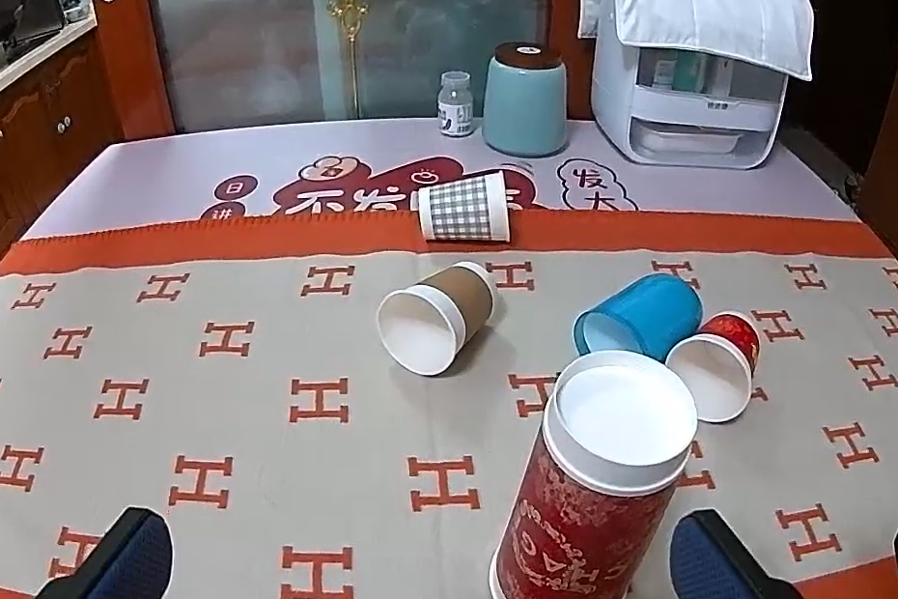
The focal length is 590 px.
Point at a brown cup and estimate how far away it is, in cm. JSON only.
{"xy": [435, 315], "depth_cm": 46.0}
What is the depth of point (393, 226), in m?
0.650
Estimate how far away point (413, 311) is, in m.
0.470
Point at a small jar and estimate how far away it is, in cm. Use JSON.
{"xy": [455, 104], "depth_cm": 79.2}
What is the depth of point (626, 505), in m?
0.231
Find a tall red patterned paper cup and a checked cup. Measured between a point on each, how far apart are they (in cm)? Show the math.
Tall red patterned paper cup: at (585, 513), depth ≈ 24.1 cm
Checked cup: at (464, 209), depth ≈ 58.0 cm
Difference across the image ≈ 21.0 cm
Depth difference = 58.0 - 24.1 = 33.9 cm
Straight-line distance = √(difference across the image² + depth difference²) = √(21.0² + 33.9²) = 39.9 cm
